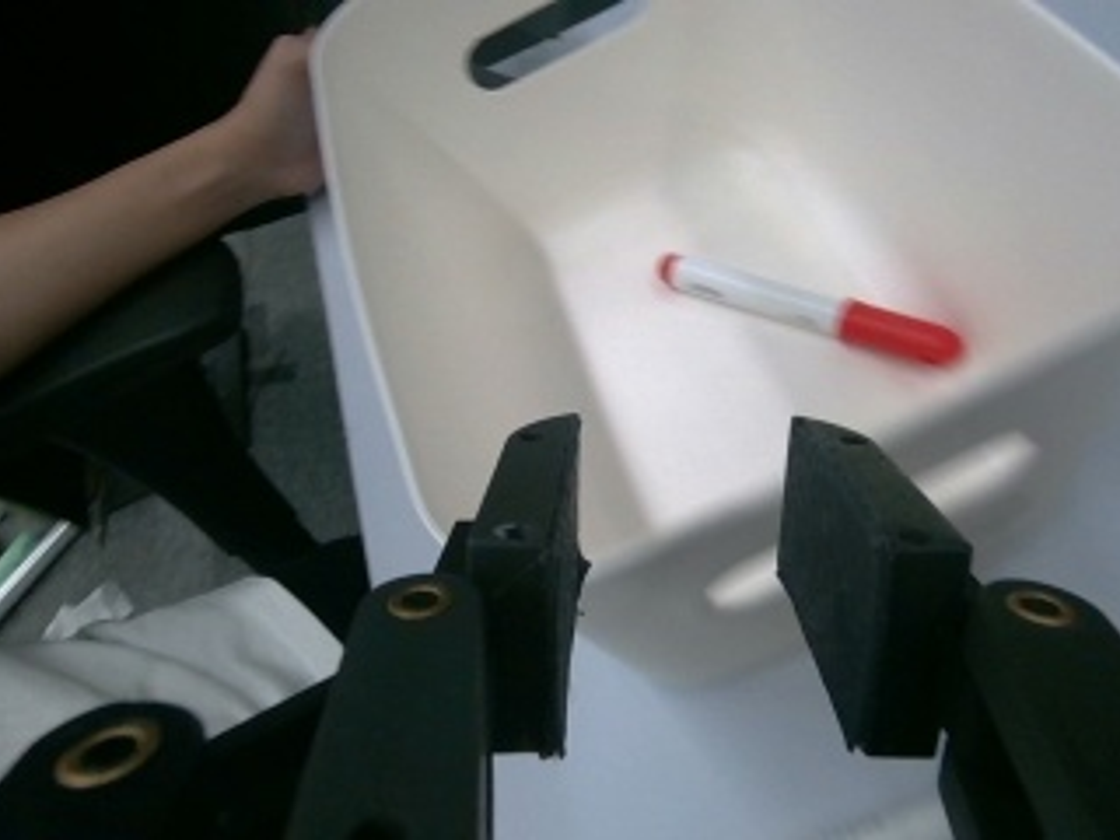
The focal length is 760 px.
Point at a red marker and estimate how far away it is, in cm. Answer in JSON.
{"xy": [862, 323], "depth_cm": 30.2}
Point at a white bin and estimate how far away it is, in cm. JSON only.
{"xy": [904, 152], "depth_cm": 27.9}
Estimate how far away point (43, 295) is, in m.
0.40
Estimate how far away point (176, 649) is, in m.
0.42
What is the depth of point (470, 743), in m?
0.05
